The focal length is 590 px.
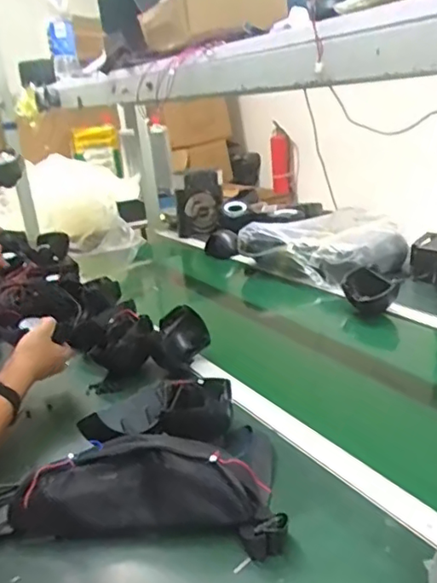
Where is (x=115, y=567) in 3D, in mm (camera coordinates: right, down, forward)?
(-105, 281, 588)

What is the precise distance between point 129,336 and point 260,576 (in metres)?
0.569

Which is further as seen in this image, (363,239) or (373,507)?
(363,239)

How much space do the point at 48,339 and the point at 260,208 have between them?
1.227 m

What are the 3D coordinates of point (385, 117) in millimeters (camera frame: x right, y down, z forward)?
(399, -413, 1433)

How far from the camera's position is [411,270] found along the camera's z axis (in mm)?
1494

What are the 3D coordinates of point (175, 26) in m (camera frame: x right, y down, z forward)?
(-0.060, -0.380, 0.891)

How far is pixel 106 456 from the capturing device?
2.194 feet

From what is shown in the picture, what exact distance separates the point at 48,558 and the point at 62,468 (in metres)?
0.098

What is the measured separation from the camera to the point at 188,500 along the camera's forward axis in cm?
62.7

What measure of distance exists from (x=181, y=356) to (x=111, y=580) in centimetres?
48.5

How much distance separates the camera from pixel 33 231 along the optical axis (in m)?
1.918

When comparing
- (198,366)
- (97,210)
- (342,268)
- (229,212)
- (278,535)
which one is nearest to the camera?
(278,535)

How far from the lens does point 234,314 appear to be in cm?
190.8

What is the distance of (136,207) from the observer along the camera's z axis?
7.547 ft

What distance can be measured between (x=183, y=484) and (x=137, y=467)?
0.059m

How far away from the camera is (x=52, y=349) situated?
0.936m

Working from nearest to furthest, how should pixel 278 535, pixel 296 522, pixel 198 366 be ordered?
pixel 278 535 < pixel 296 522 < pixel 198 366

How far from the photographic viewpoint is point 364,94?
1408 mm

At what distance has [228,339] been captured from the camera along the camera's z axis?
6.256ft

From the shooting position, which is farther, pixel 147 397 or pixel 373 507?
pixel 147 397

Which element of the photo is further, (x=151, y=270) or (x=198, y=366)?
(x=151, y=270)

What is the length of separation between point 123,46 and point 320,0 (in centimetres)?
60.0
